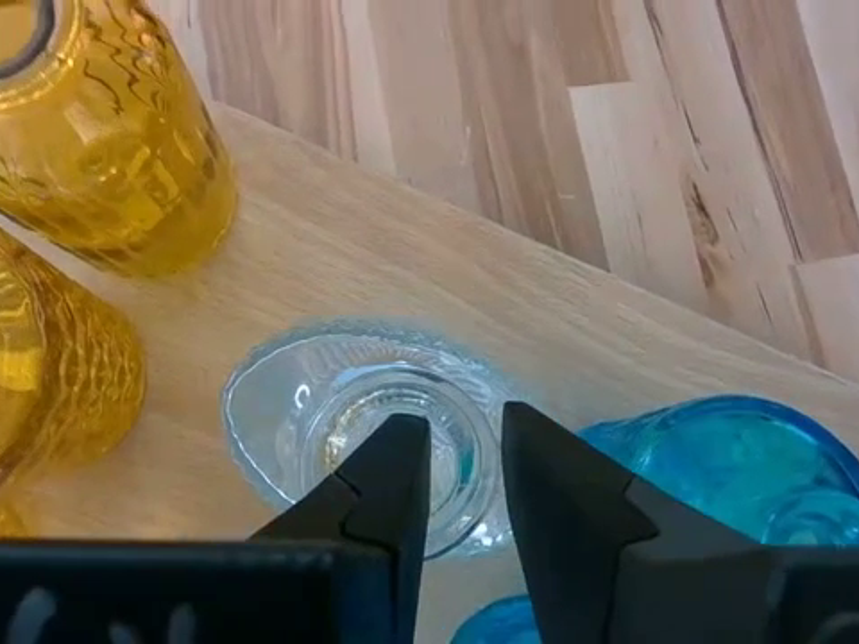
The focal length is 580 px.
Along the approach direction, how far is the yellow vase seen at (56, 118) past the fingertips? Use metres. Leave out the unit.
0.025
To aim straight at the yellow vase seen at (56, 118), how far up or down in the tool frame should the gripper travel? Use metres. Leave out the unit. Use signs: + is up.
0.055
Sideways adjustment for the yellow vase seen at (56, 118)? Use metres. Leave out the unit. Positive means left.
0.083
